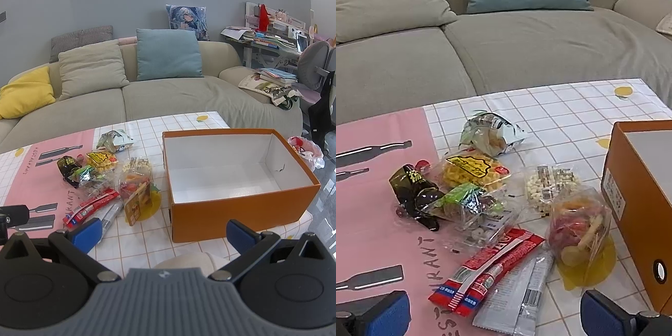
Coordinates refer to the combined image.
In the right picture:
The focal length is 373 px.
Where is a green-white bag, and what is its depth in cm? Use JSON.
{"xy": [490, 131], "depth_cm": 53.3}
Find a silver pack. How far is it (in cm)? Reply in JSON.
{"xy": [518, 300], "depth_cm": 38.6}
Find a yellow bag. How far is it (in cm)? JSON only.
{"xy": [473, 171], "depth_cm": 50.4}
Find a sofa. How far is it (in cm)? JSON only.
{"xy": [443, 41], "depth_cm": 97.1}
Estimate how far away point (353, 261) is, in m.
0.440
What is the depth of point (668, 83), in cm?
88.3
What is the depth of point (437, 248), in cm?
45.4
